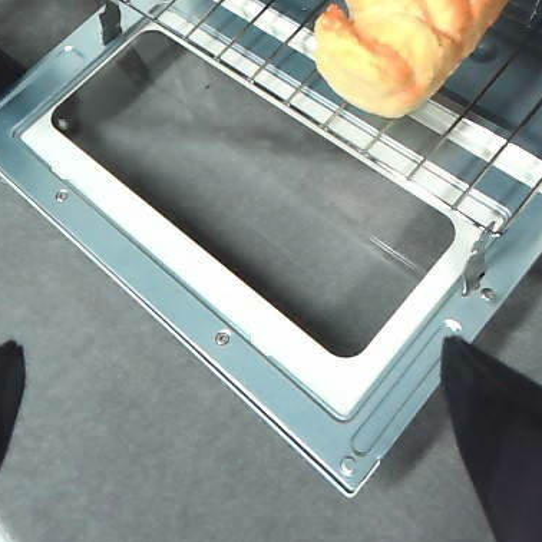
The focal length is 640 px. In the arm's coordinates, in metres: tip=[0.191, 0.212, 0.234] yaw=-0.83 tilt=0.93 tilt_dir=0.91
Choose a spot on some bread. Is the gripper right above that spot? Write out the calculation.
Bread: pixel (423, 5)
Going straight down, the gripper lands at: (330, 498)
Offset right in the image: about 0.061 m
Offset up in the image: about 0.164 m
Image right, in the arm's axes = (cos(yaw), sin(yaw)) = (cos(-0.83), sin(-0.83)) = (0.675, -0.738)
Image up, in the arm's axes = (-sin(yaw), cos(yaw)) = (0.738, 0.675)
Move = offset right * image right + offset up * image up = 0.061 * (0.675, -0.738) + 0.164 * (0.738, 0.675) = (0.162, 0.066) m
Target = tip + move = (0.191, 0.212) + (0.162, 0.066) = (0.353, 0.278) m
Distance to move = sqrt(0.162^2 + 0.066^2) = 0.175 m
Lined up (within 0.02 m)? 0.175 >= 0.02, so no
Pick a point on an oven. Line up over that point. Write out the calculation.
Oven: pixel (311, 238)
Going straight down, the gripper lands at: (330, 498)
Offset right in the image: about 0.000 m
Offset up in the image: about 0.132 m
Image right, in the arm's axes = (cos(yaw), sin(yaw)) = (cos(-0.83), sin(-0.83)) = (0.675, -0.738)
Image up, in the arm's axes = (-sin(yaw), cos(yaw)) = (0.738, 0.675)
Move = offset right * image right + offset up * image up = 0.000 * (0.675, -0.738) + 0.132 * (0.738, 0.675) = (0.097, 0.089) m
Target = tip + move = (0.191, 0.212) + (0.097, 0.089) = (0.288, 0.301) m
Distance to move = sqrt(0.097^2 + 0.089^2) = 0.132 m
Lined up already (within 0.02 m)? 0.132 >= 0.02, so no
